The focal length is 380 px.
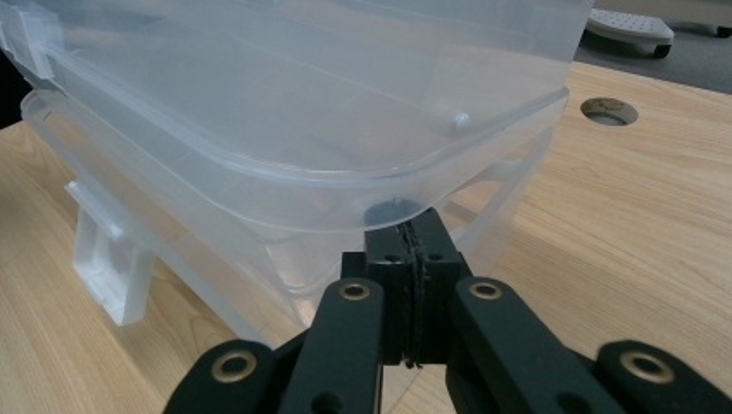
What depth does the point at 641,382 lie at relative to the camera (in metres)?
0.052

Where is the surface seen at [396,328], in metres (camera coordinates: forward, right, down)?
(0.081, 0.007, 0.026)

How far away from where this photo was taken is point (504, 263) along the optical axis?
255 mm

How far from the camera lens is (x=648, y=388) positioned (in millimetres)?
50

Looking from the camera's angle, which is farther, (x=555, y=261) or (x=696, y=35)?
(x=696, y=35)

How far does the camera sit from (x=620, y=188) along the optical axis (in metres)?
0.291

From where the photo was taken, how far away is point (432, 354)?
3.16 inches

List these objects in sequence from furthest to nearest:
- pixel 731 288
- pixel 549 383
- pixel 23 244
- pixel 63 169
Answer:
pixel 63 169, pixel 23 244, pixel 731 288, pixel 549 383

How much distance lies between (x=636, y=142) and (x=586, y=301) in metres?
0.181

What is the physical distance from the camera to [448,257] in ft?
0.268

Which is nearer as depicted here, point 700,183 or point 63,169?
point 700,183

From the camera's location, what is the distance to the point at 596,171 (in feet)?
1.005

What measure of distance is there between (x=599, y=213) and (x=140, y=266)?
11.89 inches

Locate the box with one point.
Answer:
(301, 111)

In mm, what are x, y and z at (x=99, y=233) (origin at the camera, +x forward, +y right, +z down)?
(217, -155, 16)

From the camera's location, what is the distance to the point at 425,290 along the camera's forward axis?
8.0cm

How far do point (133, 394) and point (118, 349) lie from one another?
0.036 m
